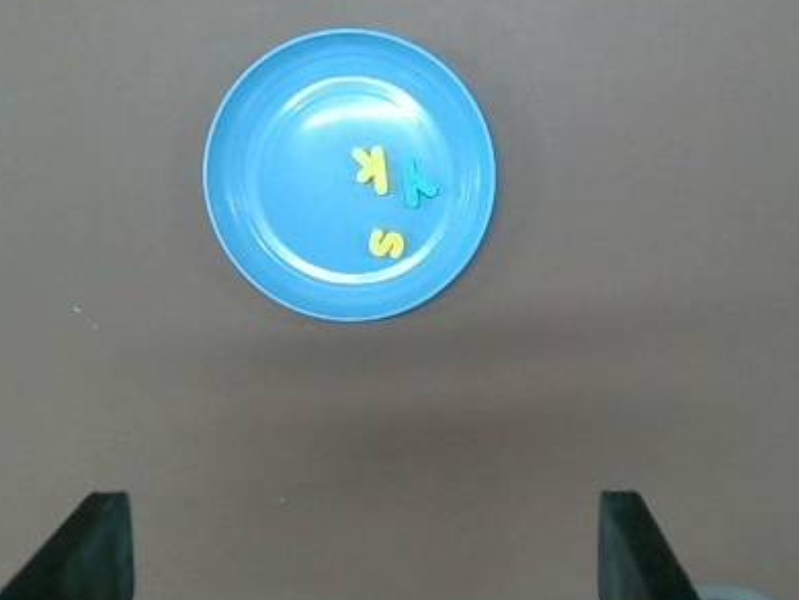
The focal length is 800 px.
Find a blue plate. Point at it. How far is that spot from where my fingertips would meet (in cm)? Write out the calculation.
Where the fingertips would meet: at (368, 509), depth: about 16.4 cm
Blue plate: at (351, 150), depth: about 55.0 cm
Forward = object depth - fingertip depth = 55.0 - 16.4 = 38.6 cm
Right of the fingertips: about -3.6 cm
Down from the fingertips: about -10.3 cm
Straight-line distance = sqrt(forward^2 + right^2 + down^2) = sqrt(38.6^2 + (-3.6)^2 + (-10.3)^2) = 40.1 cm
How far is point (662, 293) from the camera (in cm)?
56.0
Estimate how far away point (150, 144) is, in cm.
56.0
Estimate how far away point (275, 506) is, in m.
0.58
